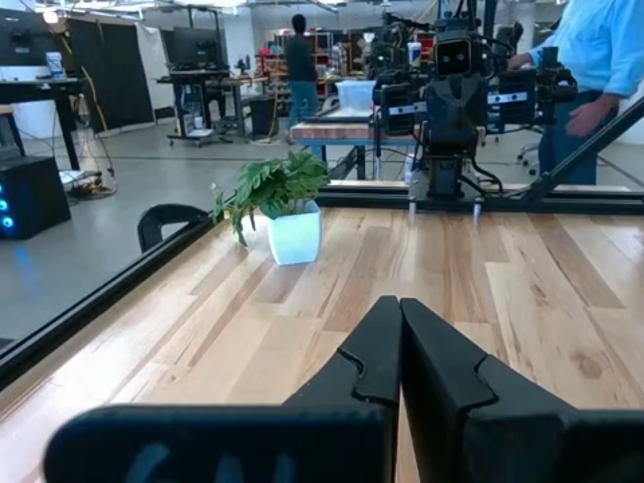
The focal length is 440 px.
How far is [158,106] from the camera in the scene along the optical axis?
15.527 feet

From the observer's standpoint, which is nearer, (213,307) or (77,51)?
(213,307)

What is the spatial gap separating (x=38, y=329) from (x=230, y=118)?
4.647 metres

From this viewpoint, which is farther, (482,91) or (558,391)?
(482,91)

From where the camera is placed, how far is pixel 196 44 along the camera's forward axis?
14.232 ft

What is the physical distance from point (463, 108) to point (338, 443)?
0.560 metres

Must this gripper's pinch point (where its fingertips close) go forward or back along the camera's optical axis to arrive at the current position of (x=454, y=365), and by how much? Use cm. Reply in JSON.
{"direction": "back", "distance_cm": 3.9}

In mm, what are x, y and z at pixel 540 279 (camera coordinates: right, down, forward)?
(250, 44, 474)

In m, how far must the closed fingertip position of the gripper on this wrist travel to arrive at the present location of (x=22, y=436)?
0.329

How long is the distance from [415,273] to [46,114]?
14.231 feet

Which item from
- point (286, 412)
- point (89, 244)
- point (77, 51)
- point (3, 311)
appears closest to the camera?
point (286, 412)

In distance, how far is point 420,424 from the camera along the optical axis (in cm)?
8.1

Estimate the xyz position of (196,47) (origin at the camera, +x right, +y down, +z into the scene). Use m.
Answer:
(-1.199, -1.873, 4.342)

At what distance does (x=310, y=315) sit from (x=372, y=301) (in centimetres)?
6.7

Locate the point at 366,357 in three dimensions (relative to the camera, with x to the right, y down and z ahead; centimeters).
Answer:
(0.8, 1.9, 7.2)

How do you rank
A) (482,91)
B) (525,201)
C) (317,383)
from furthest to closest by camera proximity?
(525,201)
(482,91)
(317,383)

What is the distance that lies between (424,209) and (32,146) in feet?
13.691

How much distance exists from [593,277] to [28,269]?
10.810 ft

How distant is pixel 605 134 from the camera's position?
0.666 metres

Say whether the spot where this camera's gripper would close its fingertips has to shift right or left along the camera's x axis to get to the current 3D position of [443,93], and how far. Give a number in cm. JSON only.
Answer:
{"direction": "right", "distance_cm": 13.0}

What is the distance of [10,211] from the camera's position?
3293mm

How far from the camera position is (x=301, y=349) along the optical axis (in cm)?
38.5

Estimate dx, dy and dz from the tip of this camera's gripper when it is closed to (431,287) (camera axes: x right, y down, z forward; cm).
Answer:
(10.0, 3.1, 36.6)

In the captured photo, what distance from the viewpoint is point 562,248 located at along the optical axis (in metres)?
0.551

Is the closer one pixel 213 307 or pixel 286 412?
pixel 286 412

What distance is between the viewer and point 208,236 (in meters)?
0.649

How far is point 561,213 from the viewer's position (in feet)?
2.234
